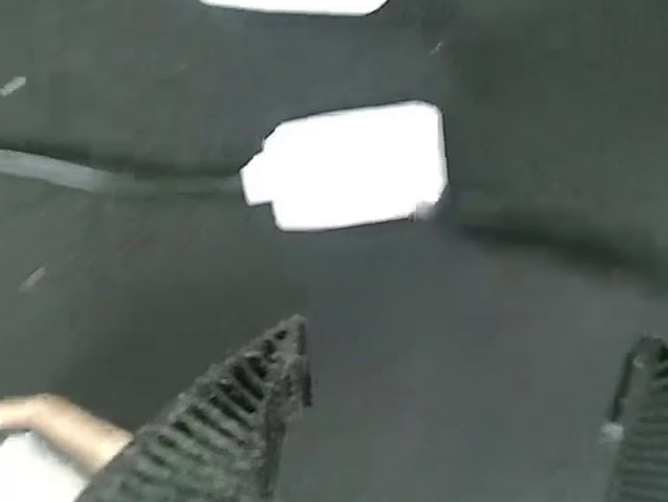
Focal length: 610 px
Operator: distance camera the white socket block seen at (347, 164)
(A) 74.6cm
(B) 19.4cm
(C) 38.0cm
(D) 9.9cm
Robot: (B)
Operator: Estimate depth: the spot at pixel (598, 285).
(A) 60.7cm
(B) 99.9cm
(C) 22.4cm
(D) 36.9cm
Robot: (C)
Operator: Give me the range from the camera to the spot at pixel (266, 202).
(A) 57.8cm
(B) 33.8cm
(C) 19.8cm
(D) 98.7cm
Robot: (C)
Operator: how far away is the spot at pixel (542, 266) from the camera in this shot
(A) 46.4cm
(B) 98.4cm
(C) 10.3cm
(D) 21.9cm
Robot: (D)
